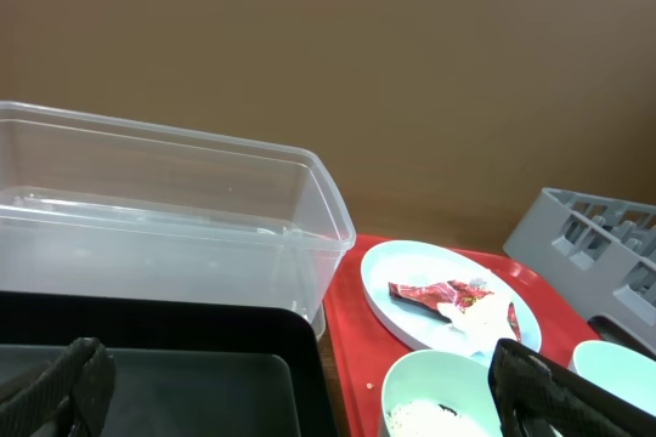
### Reading the photo left to right like a line of English text, do you come to the pale green bowl seen at <435, 375> before or after the photo's centre?
After.

### Should the camera swing left or right to carry the black tray seen at <219, 362> away from the centre of the view?
Right.

